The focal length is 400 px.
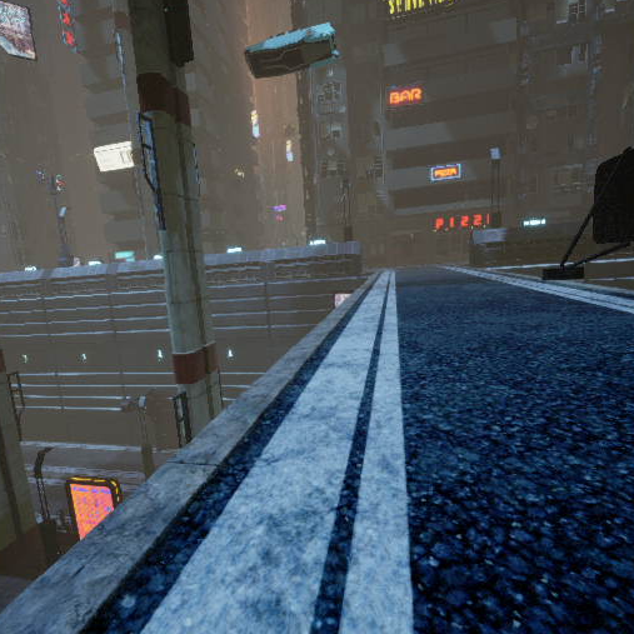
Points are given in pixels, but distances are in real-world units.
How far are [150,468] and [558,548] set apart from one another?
26.8 m

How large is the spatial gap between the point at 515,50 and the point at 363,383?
129 feet

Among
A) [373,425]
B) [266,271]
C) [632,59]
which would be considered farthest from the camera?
[632,59]

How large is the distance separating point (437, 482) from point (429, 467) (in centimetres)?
12

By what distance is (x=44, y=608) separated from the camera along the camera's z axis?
1025mm

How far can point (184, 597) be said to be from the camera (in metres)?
1.12

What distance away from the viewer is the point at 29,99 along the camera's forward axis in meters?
49.1

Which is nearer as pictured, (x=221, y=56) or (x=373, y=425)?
(x=373, y=425)

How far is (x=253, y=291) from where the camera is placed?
1028 inches

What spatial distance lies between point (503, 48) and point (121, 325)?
3398cm

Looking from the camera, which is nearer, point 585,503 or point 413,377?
point 585,503

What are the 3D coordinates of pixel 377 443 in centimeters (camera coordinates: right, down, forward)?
(29, 64, 200)

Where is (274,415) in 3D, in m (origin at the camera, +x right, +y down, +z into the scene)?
(-0.28, 0.63, 2.50)

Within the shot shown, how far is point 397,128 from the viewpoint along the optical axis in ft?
107

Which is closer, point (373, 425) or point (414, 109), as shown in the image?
point (373, 425)

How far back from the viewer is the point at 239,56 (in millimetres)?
47963

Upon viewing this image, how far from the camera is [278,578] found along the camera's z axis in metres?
1.15

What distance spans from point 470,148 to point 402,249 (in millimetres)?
9164

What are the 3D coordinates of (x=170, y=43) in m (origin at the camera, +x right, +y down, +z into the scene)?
(-4.81, -8.89, 13.10)

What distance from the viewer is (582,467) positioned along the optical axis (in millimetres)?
1714

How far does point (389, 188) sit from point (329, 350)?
3102 cm

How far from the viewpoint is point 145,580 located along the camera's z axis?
1177 millimetres

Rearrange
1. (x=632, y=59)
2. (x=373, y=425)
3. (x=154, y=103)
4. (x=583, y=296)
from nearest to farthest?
(x=373, y=425)
(x=583, y=296)
(x=154, y=103)
(x=632, y=59)
